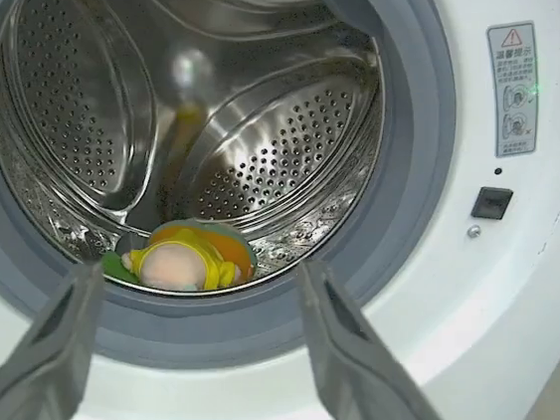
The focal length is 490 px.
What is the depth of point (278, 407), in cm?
41.7
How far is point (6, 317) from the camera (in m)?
0.374
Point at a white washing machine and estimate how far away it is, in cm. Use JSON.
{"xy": [396, 12], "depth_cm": 26.9}
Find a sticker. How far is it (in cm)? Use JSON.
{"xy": [510, 39], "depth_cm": 27.8}
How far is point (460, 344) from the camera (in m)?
0.368
